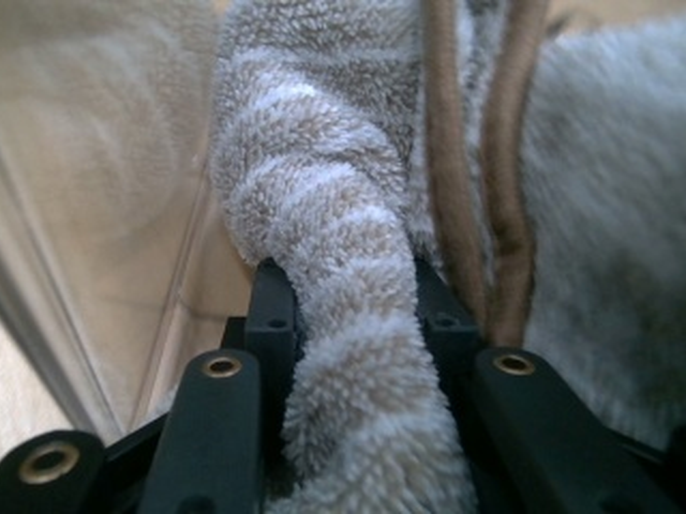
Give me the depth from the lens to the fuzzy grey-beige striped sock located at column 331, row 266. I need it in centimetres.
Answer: 8.1 centimeters
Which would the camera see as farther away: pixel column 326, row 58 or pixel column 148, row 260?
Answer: Pixel column 148, row 260
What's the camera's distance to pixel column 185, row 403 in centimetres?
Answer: 5.9 centimeters
